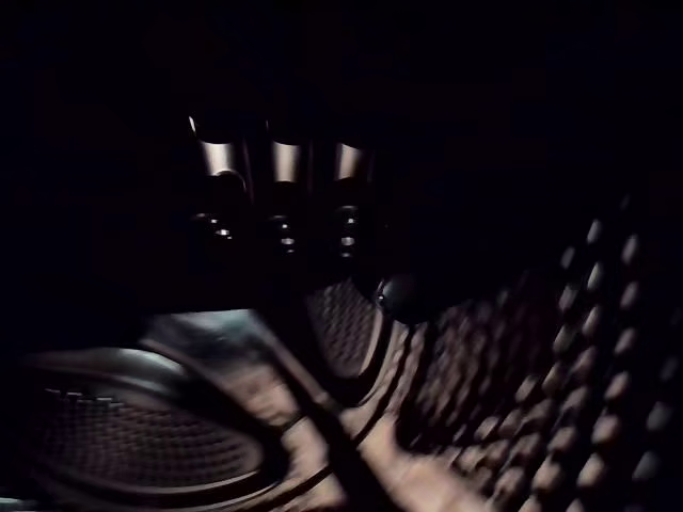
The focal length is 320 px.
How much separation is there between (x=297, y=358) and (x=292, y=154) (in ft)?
0.45

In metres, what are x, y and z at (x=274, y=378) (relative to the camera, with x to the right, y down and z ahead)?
(-0.050, 0.074, 0.214)

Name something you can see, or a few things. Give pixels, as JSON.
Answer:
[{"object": "blurred washing machine drum", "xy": [598, 353]}]

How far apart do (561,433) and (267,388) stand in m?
0.17

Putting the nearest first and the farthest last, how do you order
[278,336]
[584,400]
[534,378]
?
[584,400] < [534,378] < [278,336]

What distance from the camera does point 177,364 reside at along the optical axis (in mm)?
217

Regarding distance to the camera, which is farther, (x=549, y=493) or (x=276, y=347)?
(x=276, y=347)

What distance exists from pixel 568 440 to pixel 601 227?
65 mm

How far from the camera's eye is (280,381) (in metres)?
0.21

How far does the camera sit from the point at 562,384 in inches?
4.15

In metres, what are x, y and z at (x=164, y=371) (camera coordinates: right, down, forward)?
(-0.123, 0.070, 0.215)

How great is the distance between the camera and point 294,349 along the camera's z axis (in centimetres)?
21.1

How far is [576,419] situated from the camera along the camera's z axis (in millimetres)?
97

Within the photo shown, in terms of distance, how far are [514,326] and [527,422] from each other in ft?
0.11

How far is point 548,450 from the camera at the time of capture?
103 millimetres

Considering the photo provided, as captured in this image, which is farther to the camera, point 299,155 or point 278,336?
point 278,336

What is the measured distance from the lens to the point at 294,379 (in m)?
0.21

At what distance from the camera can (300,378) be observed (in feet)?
0.69
